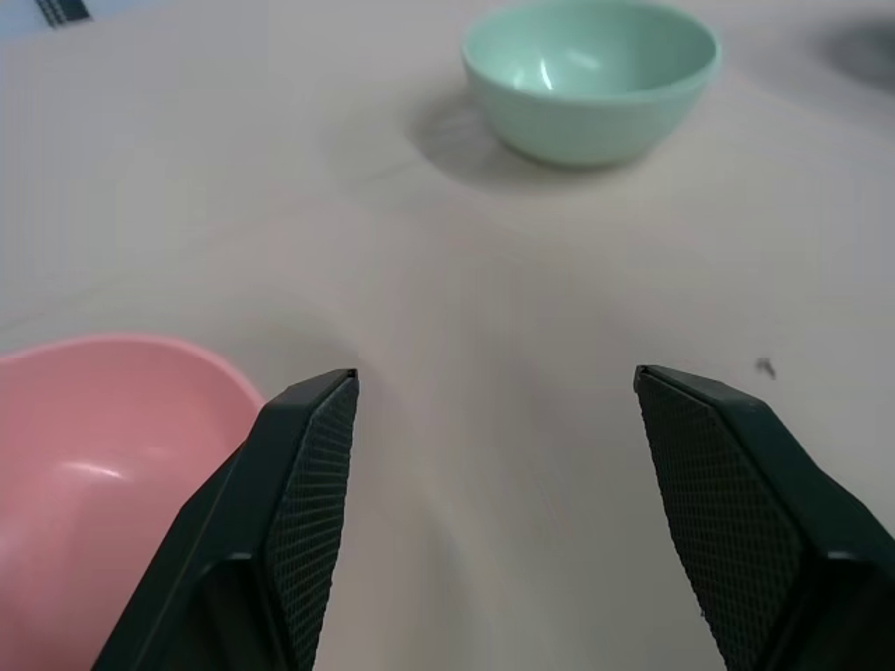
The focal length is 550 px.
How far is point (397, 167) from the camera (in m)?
0.316
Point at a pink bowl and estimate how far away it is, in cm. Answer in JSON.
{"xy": [105, 481], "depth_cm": 19.0}
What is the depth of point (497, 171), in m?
0.308
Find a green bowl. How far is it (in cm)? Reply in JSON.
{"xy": [592, 76], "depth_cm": 33.7}
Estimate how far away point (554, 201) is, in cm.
28.8
